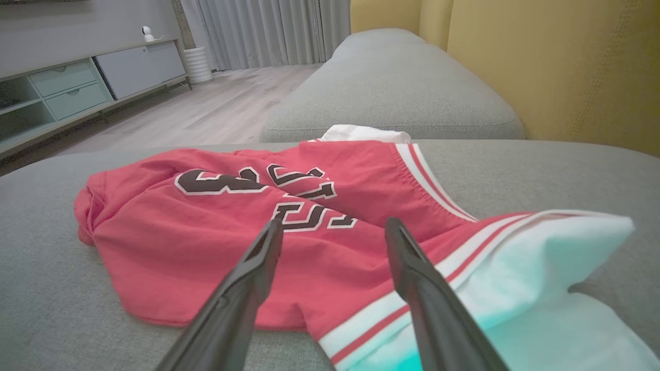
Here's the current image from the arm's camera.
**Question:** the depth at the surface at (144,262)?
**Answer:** 16.4 cm

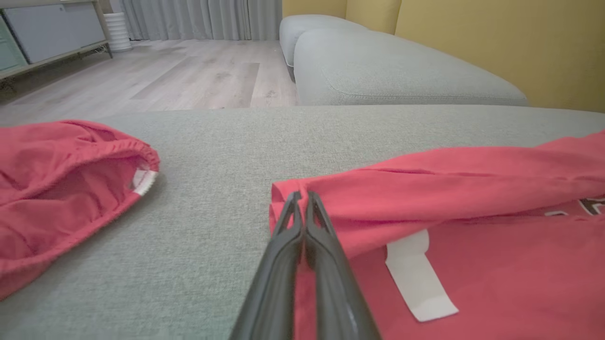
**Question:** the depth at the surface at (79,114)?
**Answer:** 116.4 cm

